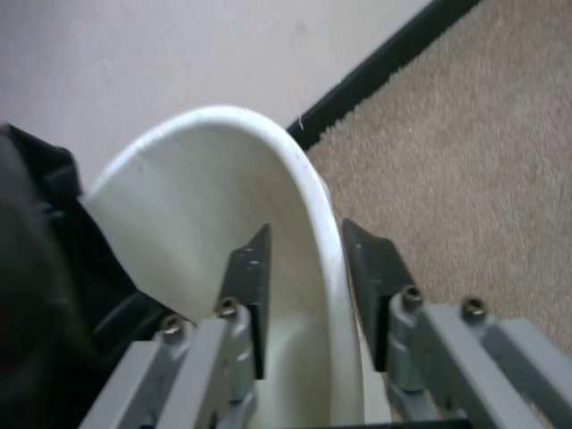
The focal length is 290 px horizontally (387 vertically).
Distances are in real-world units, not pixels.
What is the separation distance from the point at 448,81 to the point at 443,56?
4.0cm

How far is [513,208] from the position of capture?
32.9 cm

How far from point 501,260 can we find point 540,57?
0.730 feet

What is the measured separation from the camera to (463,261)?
332 mm

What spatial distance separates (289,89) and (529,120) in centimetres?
32.8

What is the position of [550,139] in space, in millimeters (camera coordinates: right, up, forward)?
(311, 67, 339)

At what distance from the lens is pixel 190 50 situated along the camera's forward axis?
1.273 feet

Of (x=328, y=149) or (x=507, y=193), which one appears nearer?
(x=507, y=193)

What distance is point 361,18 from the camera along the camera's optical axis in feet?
1.517

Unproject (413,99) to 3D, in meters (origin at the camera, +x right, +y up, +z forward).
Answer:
(0.192, 0.130, 0.434)

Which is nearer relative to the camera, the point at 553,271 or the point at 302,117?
the point at 553,271

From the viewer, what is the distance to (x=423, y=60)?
0.450 metres

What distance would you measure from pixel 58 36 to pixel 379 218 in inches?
16.31

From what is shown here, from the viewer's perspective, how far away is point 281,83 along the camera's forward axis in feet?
1.547

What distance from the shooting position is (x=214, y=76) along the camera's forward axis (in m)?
0.420

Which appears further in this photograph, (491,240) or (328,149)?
(328,149)

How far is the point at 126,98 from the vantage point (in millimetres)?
387

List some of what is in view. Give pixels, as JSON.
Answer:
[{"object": "bin", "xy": [238, 197]}, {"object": "bag", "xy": [36, 285]}]
